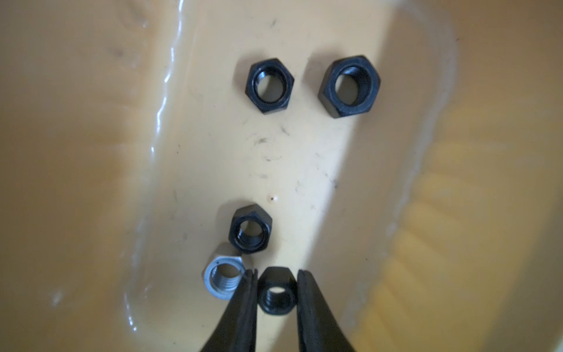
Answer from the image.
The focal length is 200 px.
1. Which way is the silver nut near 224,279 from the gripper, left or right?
Left.
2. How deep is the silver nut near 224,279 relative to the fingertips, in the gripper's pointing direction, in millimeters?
Approximately 11 millimeters.
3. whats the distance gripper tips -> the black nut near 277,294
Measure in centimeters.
Approximately 0.5 centimeters.
